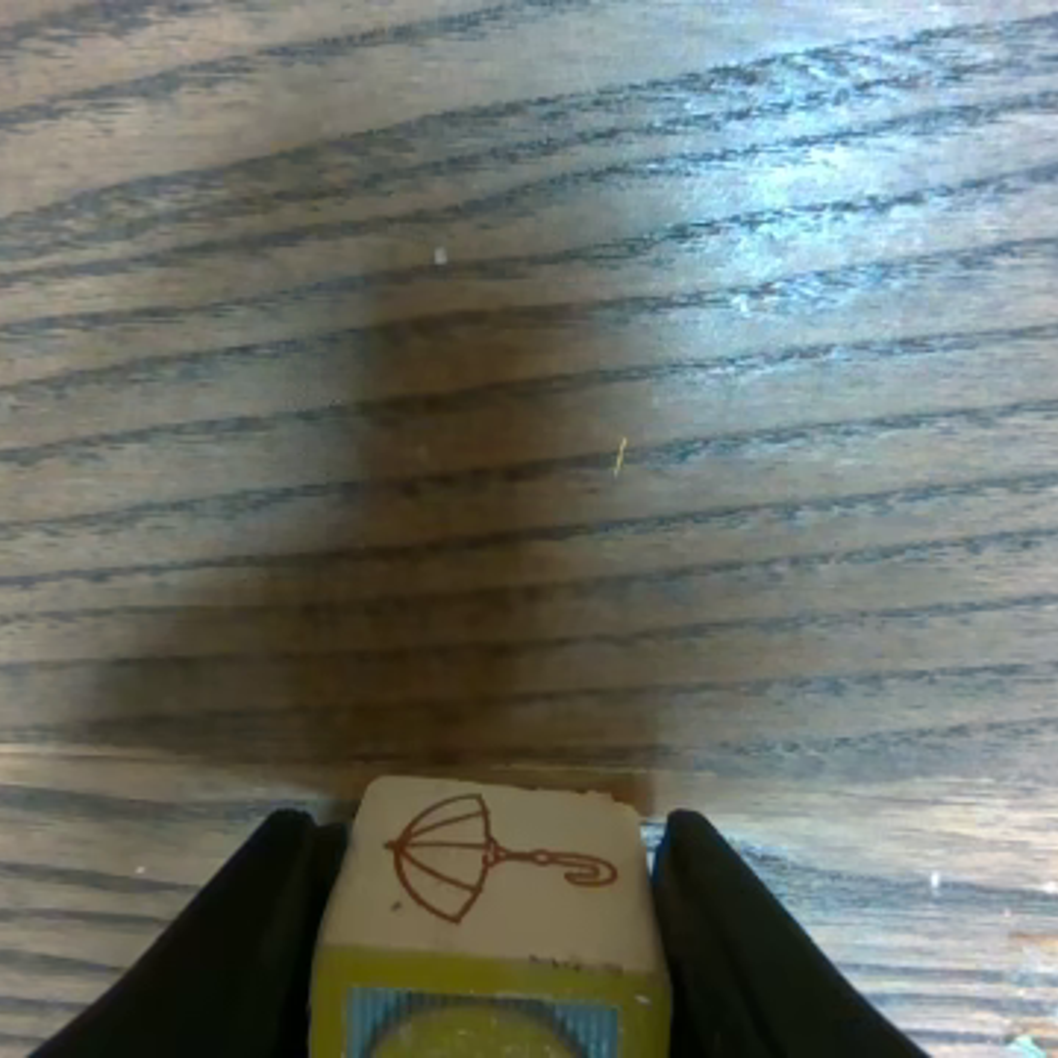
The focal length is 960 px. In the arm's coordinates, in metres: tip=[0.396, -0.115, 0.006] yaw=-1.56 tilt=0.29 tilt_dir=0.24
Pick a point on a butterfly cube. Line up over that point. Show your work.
Butterfly cube: pixel (489, 953)
Spot straight below the gripper: (452, 869)
Offset right in the image: about 0.004 m
Offset up in the image: about 0.004 m
Image right, in the arm's axes = (cos(yaw), sin(yaw)) = (cos(-1.56), sin(-1.56)) = (0.011, -1.000)
Image up, in the arm's axes = (-sin(yaw), cos(yaw)) = (1.000, 0.011)
Move = offset right * image right + offset up * image up = 0.004 * (0.011, -1.000) + 0.004 * (1.000, 0.011) = (0.004, -0.004) m
Target = tip + move = (0.396, -0.115) + (0.004, -0.004) = (0.400, -0.119) m
Length of the move = sqrt(0.004^2 + (-0.004)^2) = 0.006 m
Lined up before moving (within 0.02 m)? 0.006 < 0.02, so yes
